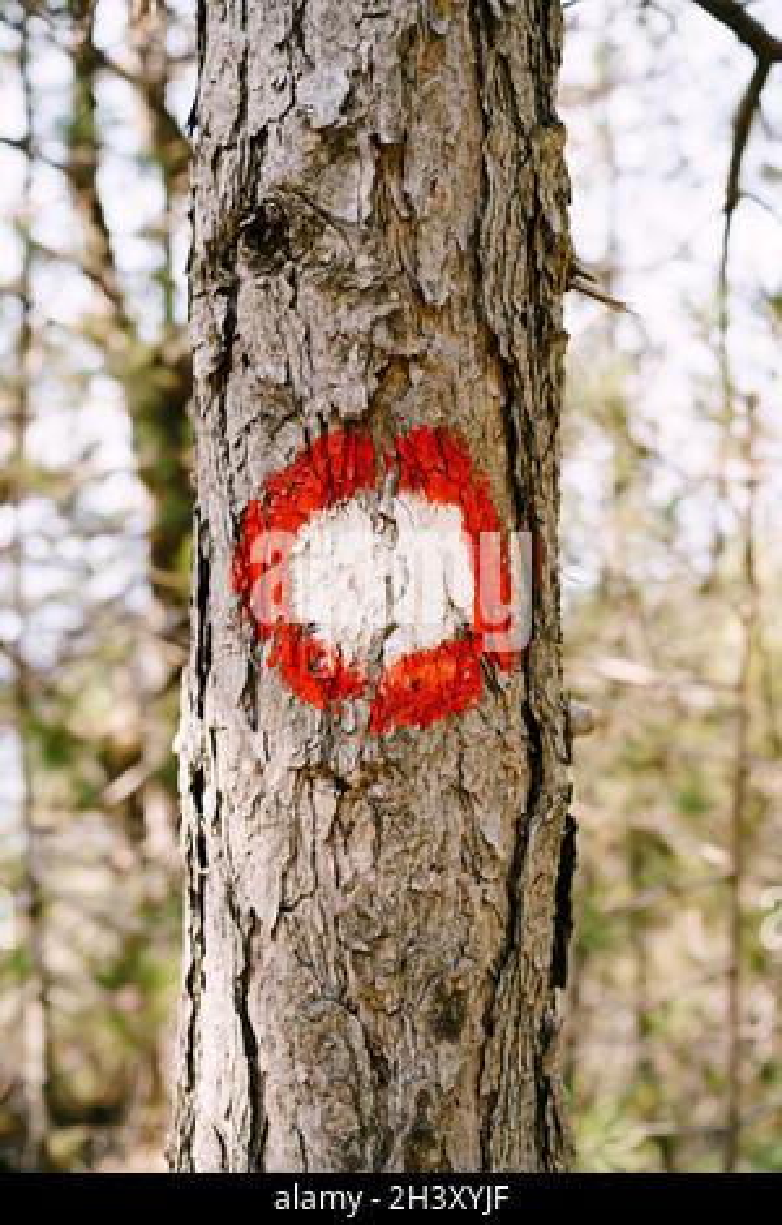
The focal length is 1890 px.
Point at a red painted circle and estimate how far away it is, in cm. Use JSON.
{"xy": [329, 488], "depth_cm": 74.9}
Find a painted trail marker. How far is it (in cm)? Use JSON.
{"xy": [381, 577], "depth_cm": 74.7}
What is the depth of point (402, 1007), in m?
0.74
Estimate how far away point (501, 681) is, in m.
0.77
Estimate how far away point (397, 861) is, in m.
0.74
